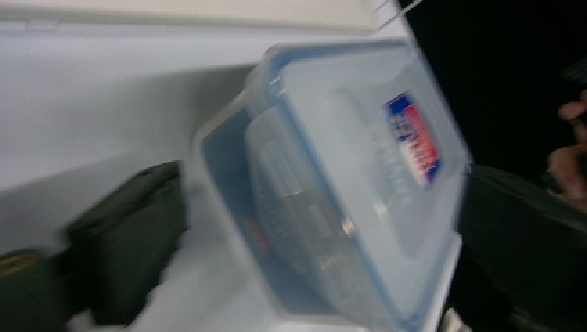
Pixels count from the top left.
Query: farther from camera: the surface at column 314, row 25 or the surface at column 317, row 150?
(A) the surface at column 314, row 25 (B) the surface at column 317, row 150
Result: A
Query: Using depth, how far is the surface at column 263, row 20 from the surface at column 94, row 42?
(A) 10.9 cm (B) 7.2 cm
Result: A
Query: I need to know if the surface at column 245, row 116 is closer than 30 cm to the camera.
(A) Yes (B) No
Result: A
Query: Is the distance from the camera to the surface at column 94, row 42 greater than the distance to the surface at column 263, row 20?
(A) No (B) Yes
Result: A
Query: how far between the surface at column 285, row 266 and the surface at column 245, row 116
(A) 13.0 cm (B) 6.6 cm
Result: B
Query: From this vantage point, how far off is the surface at column 285, row 266?
(A) 1.3 cm (B) 13.0 cm (C) 6.0 cm (D) 2.8 cm
Result: B
Query: What's the distance from my viewpoint to the surface at column 58, row 318?
(A) 4.8 cm (B) 9.2 cm
Result: A
